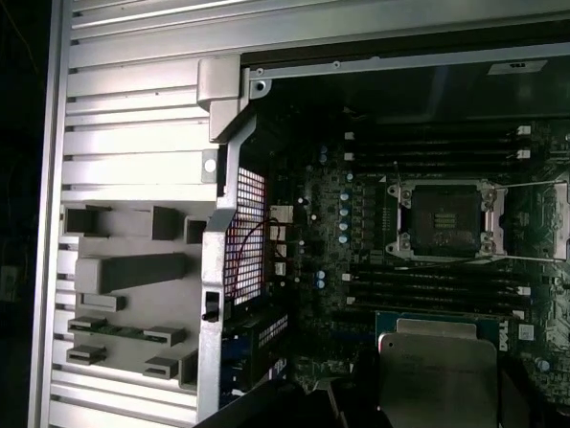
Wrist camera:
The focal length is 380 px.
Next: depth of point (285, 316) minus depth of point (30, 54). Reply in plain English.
-1163 millimetres, approximately.
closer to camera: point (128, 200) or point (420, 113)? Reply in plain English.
Closer: point (420, 113)
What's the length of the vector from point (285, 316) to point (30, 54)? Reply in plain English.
Best guess: 1706 millimetres.
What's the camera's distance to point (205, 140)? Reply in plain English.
The depth is 403 millimetres.
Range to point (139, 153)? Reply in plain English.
Close to 428 millimetres.
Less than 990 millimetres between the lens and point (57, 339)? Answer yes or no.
yes
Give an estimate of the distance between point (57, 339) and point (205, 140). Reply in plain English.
roughly 298 millimetres
